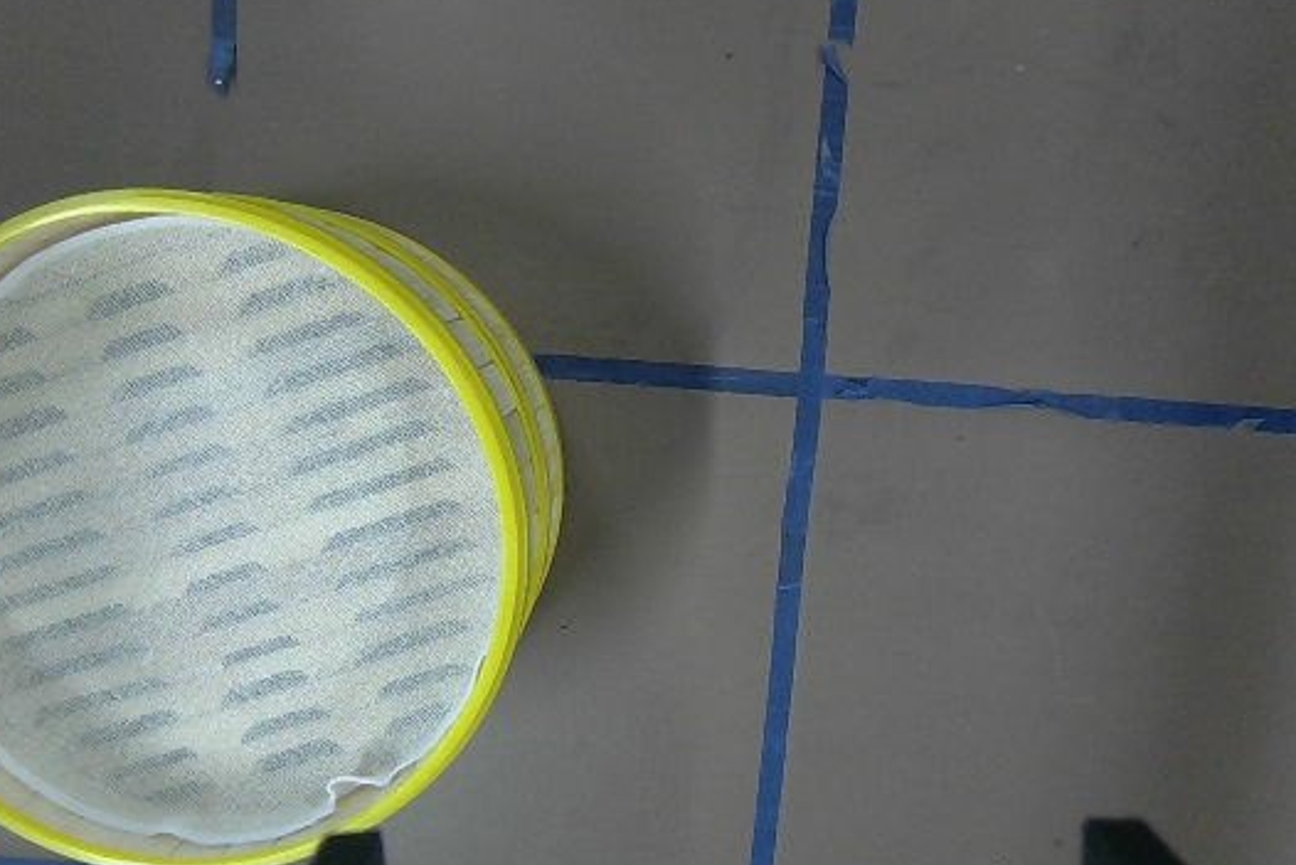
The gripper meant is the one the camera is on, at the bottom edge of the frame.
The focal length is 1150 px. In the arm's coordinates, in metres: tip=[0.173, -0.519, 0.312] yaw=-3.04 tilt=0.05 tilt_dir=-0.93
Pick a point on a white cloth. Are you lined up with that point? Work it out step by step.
White cloth: pixel (121, 585)
Where the gripper would land: (692, 525)
Offset right in the image ≈ -0.197 m
Offset up in the image ≈ -0.004 m
Image right, in the arm's axes = (cos(yaw), sin(yaw)) = (cos(-3.04), sin(-3.04)) = (-0.995, -0.101)
Image up, in the arm's axes = (-sin(yaw), cos(yaw)) = (0.101, -0.995)
Move = offset right × image right + offset up × image up = -0.197 × (-0.995, -0.101) + (-0.004) × (0.101, -0.995) = (0.196, 0.024) m
New position = tip + move = (0.173, -0.519) + (0.196, 0.024) = (0.369, -0.495) m
Length of the move = √(0.196² + 0.024²) = 0.197 m
Lined up (within 0.02 m)? 0.197 ≥ 0.02, so no
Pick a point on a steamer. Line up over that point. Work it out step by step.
Steamer: pixel (530, 491)
Where the gripper would land: (692, 525)
Offset right in the image ≈ -0.055 m
Offset up in the image ≈ 0.026 m
Image right, in the arm's axes = (cos(yaw), sin(yaw)) = (cos(-3.04), sin(-3.04)) = (-0.995, -0.101)
Image up, in the arm's axes = (-sin(yaw), cos(yaw)) = (0.101, -0.995)
Move = offset right × image right + offset up × image up = -0.055 × (-0.995, -0.101) + 0.026 × (0.101, -0.995) = (0.057, -0.020) m
New position = tip + move = (0.173, -0.519) + (0.057, -0.020) = (0.230, -0.539) m
Length of the move = √(0.057² + (-0.020)²) = 0.060 m
Lined up before moving (within 0.02 m)? 0.060 ≥ 0.02, so no
